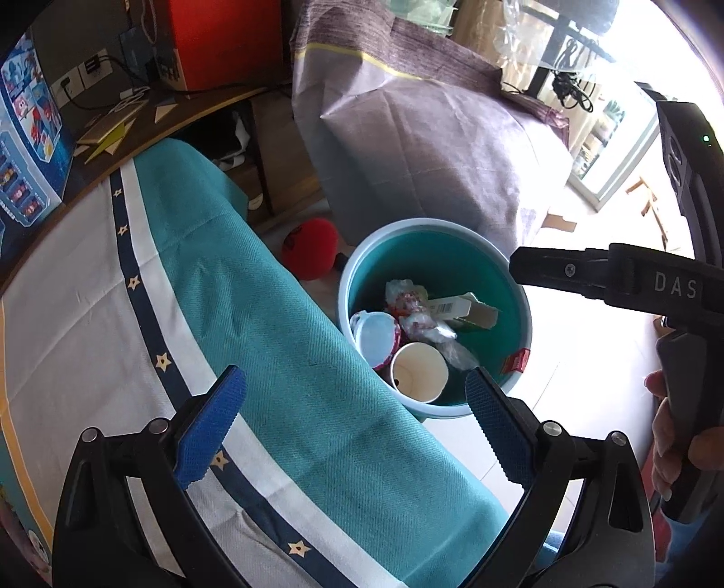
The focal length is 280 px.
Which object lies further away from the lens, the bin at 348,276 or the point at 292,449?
The bin at 348,276 is farther.
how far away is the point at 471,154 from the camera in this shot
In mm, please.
342 millimeters.
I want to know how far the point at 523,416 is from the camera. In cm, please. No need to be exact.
Its depth is about 7 centimeters.
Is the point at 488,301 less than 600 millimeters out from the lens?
Yes
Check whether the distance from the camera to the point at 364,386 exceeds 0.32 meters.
No
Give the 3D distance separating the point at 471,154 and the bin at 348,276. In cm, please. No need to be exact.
~26 centimeters
